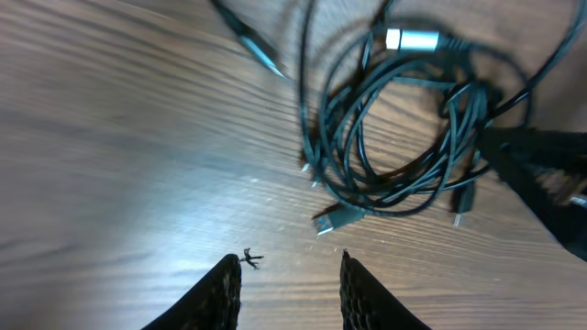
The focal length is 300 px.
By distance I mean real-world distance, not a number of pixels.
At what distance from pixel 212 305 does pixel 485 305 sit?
38.0 cm

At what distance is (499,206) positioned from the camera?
0.883 feet

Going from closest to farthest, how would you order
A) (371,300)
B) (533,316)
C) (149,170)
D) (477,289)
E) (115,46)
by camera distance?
(371,300)
(115,46)
(149,170)
(477,289)
(533,316)

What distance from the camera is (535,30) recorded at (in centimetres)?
20.1

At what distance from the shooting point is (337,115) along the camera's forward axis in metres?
0.201

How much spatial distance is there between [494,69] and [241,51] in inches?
6.91

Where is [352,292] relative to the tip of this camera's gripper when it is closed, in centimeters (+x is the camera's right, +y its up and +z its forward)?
(1.7, 0.0, -1.6)

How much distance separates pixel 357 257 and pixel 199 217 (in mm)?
140

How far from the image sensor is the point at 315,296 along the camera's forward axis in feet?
0.908

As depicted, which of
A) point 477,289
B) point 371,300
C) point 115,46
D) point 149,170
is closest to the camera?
point 371,300

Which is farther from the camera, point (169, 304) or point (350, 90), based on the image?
point (169, 304)

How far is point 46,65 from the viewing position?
0.160 metres

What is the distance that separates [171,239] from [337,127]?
0.147 m

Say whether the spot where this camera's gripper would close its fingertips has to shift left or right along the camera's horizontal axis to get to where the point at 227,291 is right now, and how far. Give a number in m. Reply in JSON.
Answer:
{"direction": "left", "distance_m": 0.017}

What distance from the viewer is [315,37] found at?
17.8 cm

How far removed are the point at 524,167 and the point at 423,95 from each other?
76 millimetres

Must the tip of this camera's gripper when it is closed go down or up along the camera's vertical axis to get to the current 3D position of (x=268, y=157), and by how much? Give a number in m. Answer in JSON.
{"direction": "up", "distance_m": 0.039}

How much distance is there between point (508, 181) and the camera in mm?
181

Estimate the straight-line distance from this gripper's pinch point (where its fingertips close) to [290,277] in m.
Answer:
0.178

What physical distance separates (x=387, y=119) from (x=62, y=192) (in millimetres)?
222

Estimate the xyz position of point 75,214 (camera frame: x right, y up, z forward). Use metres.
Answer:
(-0.148, -0.033, 0.200)

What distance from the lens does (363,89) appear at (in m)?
0.192

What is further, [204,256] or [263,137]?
[204,256]

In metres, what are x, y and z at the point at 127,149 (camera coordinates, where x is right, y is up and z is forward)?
(-0.106, 0.010, 0.187)

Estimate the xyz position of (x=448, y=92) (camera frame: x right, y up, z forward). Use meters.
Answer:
(0.108, 0.052, 0.208)

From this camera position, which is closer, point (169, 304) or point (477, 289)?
point (169, 304)

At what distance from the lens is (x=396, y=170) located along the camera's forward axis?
0.231 metres
